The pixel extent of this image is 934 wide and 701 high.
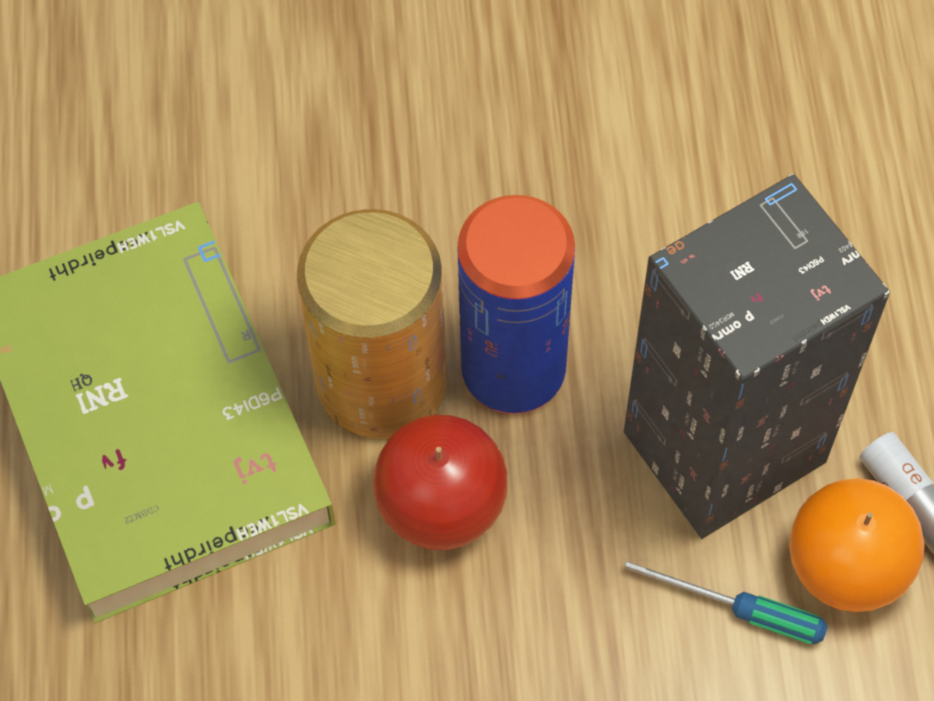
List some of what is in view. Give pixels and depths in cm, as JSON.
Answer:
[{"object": "screwdriver", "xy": [755, 609], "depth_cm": 98.1}, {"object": "book", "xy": [152, 413], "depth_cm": 101.3}]

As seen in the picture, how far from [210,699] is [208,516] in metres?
0.086

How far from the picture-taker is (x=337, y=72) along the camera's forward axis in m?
1.130

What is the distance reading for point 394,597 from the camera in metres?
0.999

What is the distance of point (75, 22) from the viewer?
114.6 cm

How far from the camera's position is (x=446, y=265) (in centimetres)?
107.8

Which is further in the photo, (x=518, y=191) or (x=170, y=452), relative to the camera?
(x=518, y=191)

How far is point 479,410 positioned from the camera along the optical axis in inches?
41.00

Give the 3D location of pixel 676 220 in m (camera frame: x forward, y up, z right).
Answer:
(1.088, 0.068, 0.110)

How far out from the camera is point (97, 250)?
3.454 feet

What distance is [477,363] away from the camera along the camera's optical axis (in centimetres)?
100.0

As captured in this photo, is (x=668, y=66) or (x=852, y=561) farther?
(x=668, y=66)

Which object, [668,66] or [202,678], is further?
[668,66]

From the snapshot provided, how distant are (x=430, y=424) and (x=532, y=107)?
22.3 cm

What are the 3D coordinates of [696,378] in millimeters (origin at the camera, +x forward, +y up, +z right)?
(895, -12, 99)

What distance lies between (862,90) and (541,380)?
26.1cm

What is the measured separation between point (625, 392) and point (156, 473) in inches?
9.32

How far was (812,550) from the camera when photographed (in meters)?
0.958
